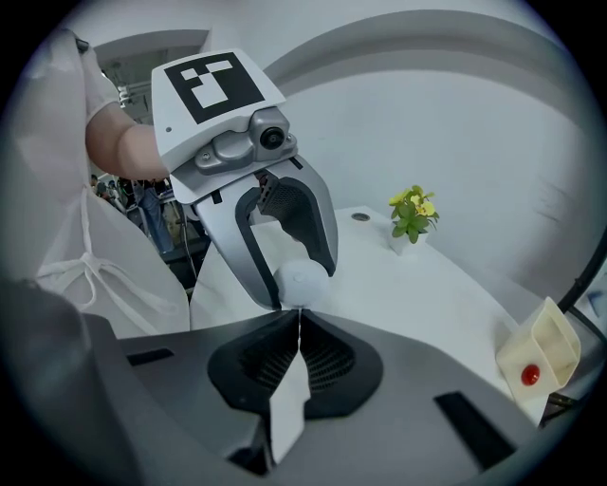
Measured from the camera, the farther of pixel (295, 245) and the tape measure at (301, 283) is pixel (295, 245).
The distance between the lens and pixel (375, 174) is 0.56 meters.
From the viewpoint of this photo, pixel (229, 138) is 0.10 meters away.
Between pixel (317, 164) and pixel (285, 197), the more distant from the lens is pixel (317, 164).
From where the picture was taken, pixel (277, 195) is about 0.14 meters away.
